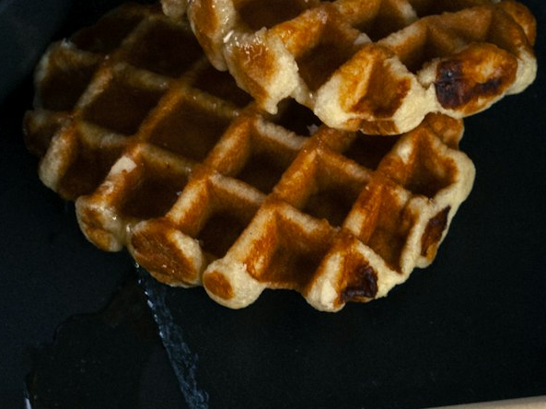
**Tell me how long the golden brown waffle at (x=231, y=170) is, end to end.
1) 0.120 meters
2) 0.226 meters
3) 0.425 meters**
1

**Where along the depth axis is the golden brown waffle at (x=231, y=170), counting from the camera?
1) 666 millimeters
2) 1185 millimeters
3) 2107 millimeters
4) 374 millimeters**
1

